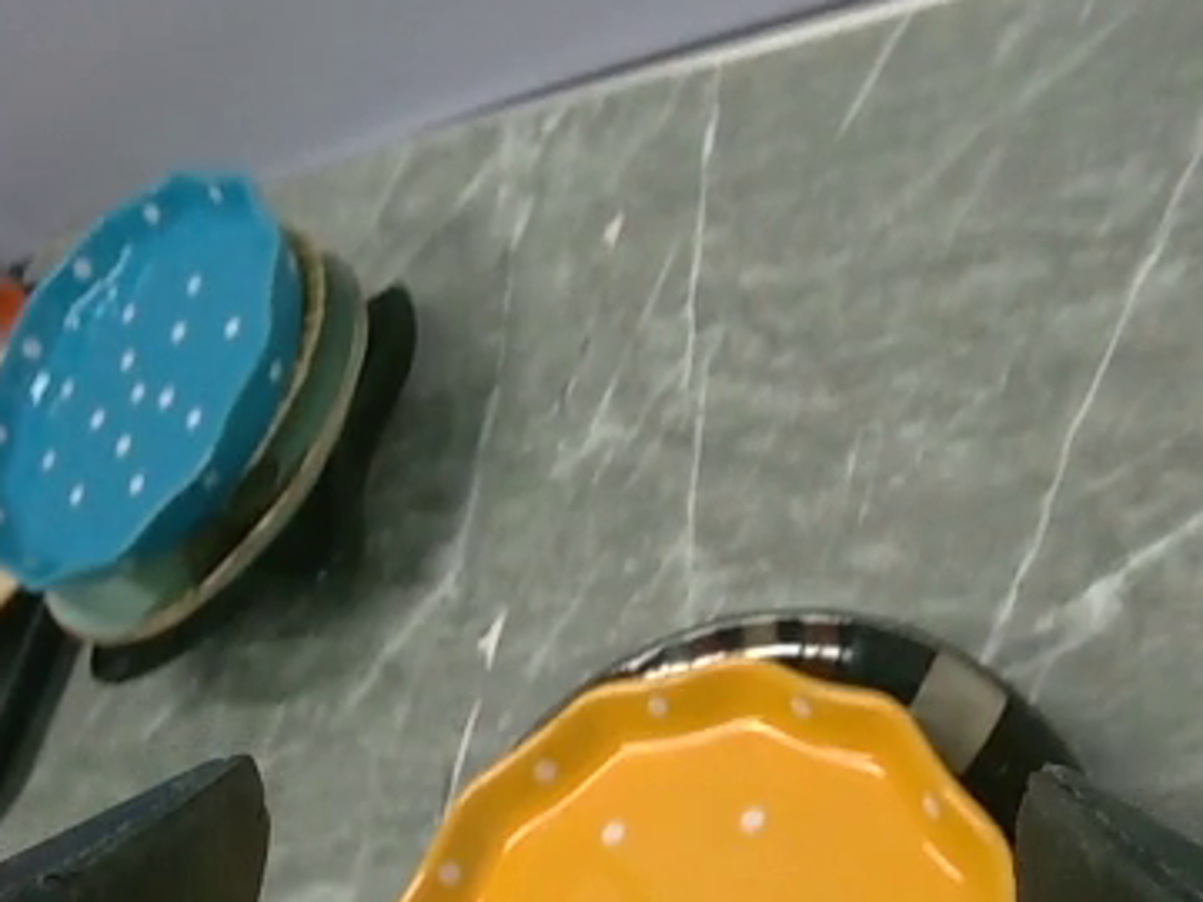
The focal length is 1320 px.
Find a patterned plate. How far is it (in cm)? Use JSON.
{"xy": [135, 395], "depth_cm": 56.0}
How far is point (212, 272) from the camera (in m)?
0.559
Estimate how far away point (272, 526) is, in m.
0.507
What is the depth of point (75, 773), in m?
0.615
